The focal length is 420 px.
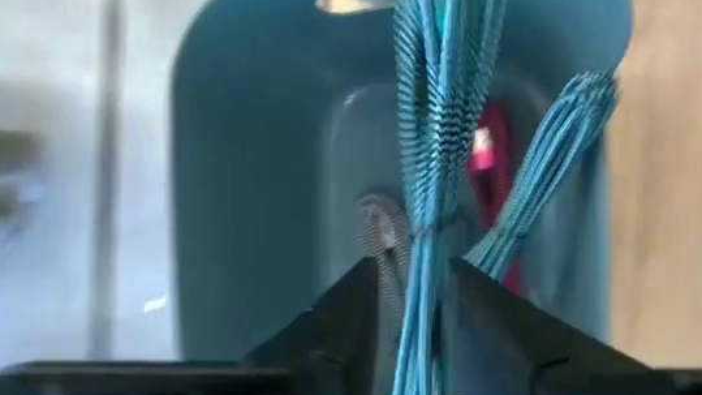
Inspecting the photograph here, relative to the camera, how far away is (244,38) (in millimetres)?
208

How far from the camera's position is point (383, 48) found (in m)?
0.242

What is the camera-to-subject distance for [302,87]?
10.16 inches

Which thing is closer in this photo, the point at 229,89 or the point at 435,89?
the point at 435,89

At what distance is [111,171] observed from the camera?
1.334ft

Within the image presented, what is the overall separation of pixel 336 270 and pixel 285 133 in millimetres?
99

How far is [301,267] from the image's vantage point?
271 millimetres

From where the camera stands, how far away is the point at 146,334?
389 mm

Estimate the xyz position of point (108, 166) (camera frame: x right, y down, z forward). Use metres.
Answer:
(-0.226, -0.029, 0.408)

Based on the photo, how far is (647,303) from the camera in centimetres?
21.3

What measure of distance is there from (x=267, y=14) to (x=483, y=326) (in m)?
0.180

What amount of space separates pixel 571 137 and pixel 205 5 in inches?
6.24

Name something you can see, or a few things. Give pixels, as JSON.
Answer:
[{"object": "blue cable", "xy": [433, 170]}]

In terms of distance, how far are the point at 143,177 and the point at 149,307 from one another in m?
0.116

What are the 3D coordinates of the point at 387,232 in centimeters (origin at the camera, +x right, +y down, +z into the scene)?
(2.4, 2.3, 27.0)

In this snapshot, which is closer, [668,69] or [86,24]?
[668,69]

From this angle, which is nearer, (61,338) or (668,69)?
(668,69)

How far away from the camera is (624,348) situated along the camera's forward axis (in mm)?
219
